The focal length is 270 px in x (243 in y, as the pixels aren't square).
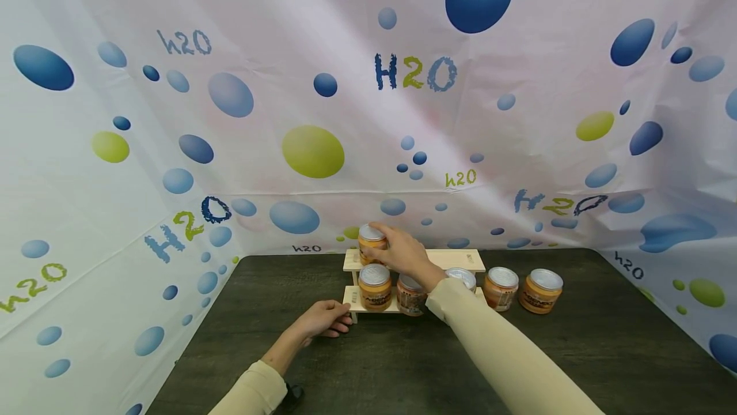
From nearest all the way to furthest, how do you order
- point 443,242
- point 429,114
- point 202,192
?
1. point 429,114
2. point 202,192
3. point 443,242

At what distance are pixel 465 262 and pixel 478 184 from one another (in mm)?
192

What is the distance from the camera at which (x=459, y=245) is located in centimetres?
73.9

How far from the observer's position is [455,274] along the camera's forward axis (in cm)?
51.3

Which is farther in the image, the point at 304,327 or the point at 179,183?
the point at 179,183

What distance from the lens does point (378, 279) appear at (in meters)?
0.51

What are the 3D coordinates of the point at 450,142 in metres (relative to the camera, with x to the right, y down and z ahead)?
(0.160, -0.142, 0.536)

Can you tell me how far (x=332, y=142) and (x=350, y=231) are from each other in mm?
280

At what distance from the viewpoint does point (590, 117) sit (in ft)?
1.50

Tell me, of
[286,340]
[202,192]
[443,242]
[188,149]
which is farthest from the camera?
[443,242]

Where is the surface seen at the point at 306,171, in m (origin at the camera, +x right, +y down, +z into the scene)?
(-0.132, -0.083, 0.567)

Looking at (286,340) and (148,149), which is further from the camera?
(148,149)

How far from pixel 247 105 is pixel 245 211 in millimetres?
299

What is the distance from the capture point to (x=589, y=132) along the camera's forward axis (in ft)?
1.57

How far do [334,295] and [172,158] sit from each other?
478 millimetres

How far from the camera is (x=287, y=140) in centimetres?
51.9

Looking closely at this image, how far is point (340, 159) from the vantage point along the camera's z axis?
0.54 m

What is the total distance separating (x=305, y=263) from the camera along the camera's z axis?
75.4 cm

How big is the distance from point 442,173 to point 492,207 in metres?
0.18

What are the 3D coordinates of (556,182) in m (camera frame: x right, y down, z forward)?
(0.389, -0.057, 0.562)

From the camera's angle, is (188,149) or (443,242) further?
(443,242)

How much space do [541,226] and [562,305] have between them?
0.21 meters

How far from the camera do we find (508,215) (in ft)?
2.18
